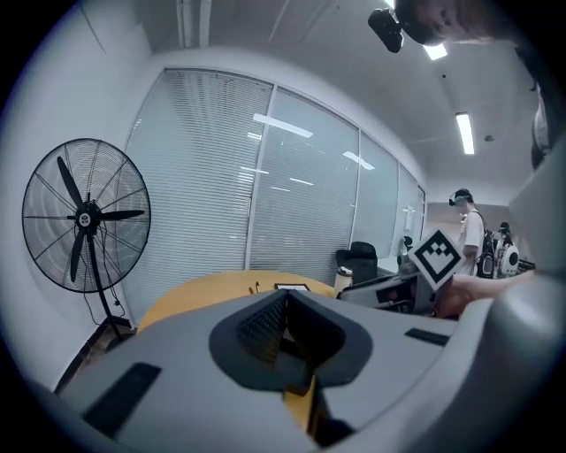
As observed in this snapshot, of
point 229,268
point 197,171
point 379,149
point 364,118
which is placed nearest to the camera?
point 197,171

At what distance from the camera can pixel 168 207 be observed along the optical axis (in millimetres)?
743

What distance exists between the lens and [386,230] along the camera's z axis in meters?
1.661

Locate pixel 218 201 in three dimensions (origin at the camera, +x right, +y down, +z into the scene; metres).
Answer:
(-0.462, -0.175, 0.877)

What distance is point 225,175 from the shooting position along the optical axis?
87.0cm

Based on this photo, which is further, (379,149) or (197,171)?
(379,149)

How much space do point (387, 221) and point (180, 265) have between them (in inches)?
95.35

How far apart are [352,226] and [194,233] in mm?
1474

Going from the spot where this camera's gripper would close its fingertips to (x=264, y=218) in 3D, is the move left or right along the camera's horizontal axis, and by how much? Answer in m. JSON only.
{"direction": "left", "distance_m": 0.158}

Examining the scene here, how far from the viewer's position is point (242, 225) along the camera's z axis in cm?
96.2

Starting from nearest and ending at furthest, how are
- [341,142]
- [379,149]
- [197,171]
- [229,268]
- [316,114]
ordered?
[197,171] < [229,268] < [316,114] < [341,142] < [379,149]

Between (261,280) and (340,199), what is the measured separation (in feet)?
3.378

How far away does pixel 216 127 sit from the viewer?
788 millimetres

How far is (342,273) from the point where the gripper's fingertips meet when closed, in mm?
624

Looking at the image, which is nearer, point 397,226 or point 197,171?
point 197,171

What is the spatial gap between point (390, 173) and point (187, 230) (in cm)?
249.9

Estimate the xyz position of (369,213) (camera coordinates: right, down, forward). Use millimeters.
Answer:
(1022, -150, 1452)

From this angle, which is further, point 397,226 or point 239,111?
point 397,226

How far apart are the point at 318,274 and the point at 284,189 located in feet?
2.898

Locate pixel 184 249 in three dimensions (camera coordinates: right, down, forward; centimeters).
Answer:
(-71.3, 16.4, 81.6)

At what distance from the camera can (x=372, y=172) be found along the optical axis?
1423mm

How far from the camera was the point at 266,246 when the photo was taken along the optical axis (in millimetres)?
1046

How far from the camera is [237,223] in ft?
3.103

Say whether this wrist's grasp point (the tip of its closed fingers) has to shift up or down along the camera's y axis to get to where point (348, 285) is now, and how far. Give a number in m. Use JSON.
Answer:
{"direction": "down", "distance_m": 0.259}

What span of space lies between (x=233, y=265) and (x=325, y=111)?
1.719 m

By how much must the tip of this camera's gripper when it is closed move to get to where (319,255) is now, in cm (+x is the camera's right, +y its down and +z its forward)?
(33.0, 22.7, 113.3)

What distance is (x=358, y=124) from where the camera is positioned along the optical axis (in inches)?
49.73
